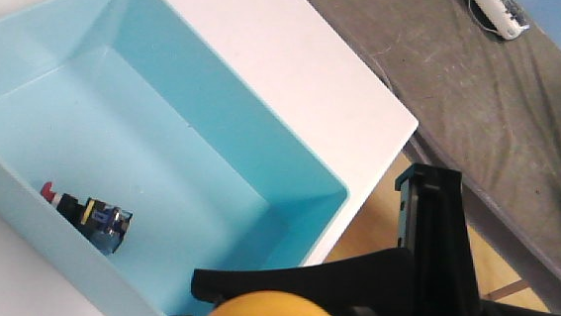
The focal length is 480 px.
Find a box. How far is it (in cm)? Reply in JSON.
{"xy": [96, 95], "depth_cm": 50.4}
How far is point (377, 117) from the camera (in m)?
0.742
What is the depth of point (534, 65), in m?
1.131
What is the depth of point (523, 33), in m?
1.197
